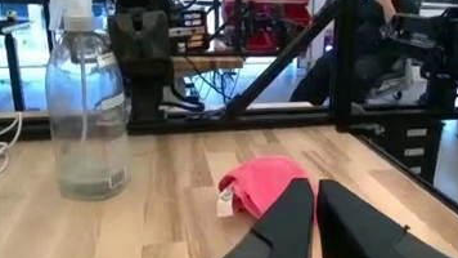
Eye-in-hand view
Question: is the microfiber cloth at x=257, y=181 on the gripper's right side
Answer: no

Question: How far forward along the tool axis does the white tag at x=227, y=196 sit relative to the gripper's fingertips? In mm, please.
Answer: Approx. 345 millimeters.

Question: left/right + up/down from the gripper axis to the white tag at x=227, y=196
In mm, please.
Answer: To line the gripper up with the white tag at x=227, y=196 in its own frame, it should move 74 millimeters to the left and 189 millimeters down.

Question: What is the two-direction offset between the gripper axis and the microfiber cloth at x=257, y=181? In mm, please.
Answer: Go 37 millimeters to the left and 169 millimeters down.

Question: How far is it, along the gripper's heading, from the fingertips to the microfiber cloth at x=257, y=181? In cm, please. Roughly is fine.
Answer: 35 centimeters along the approach axis.

